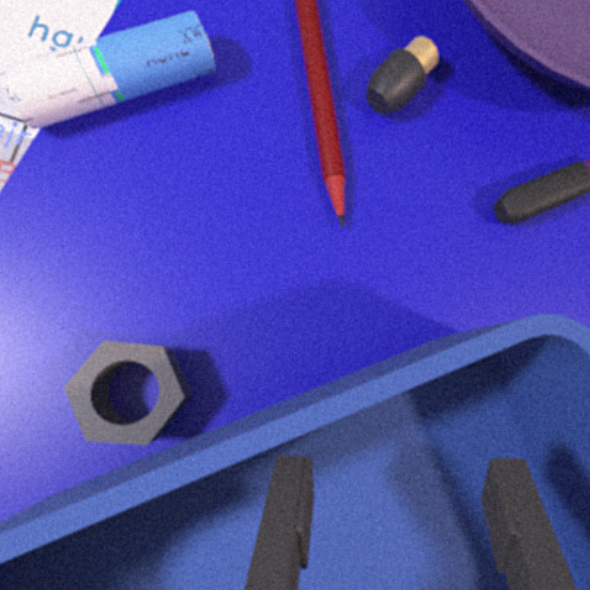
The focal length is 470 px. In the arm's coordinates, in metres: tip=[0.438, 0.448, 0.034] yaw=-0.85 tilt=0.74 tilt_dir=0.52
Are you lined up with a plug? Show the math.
Plug: at (552, 190)
Where the gripper would land if lowered vertically: (361, 446)
Gap right in the image ~ 0.078 m
Gap up in the image ~ 0.104 m
Image right, in the arm's axes = (cos(yaw), sin(yaw)) = (cos(-0.85), sin(-0.85)) = (0.660, -0.751)
Image up, in the arm's axes = (-sin(yaw), cos(yaw)) = (0.751, 0.660)
Move = gap right * image right + gap up * image up = 0.078 * (0.660, -0.751) + 0.104 * (0.751, 0.660) = (0.130, 0.010) m
New position = tip + move = (0.438, 0.448) + (0.130, 0.010) = (0.568, 0.458) m
Distance to move = sqrt(0.130**2 + 0.010**2) = 0.130 m
Lined up (within 0.02 m)? 0.130 >= 0.02, so no
